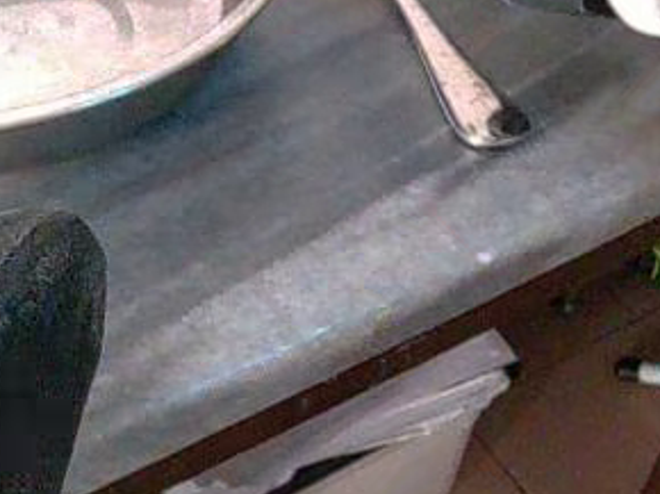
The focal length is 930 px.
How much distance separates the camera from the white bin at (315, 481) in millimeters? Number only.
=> 720
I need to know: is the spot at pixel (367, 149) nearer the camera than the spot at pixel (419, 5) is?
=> Yes.
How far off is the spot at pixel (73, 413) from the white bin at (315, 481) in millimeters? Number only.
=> 650
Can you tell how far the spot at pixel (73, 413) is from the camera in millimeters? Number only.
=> 92
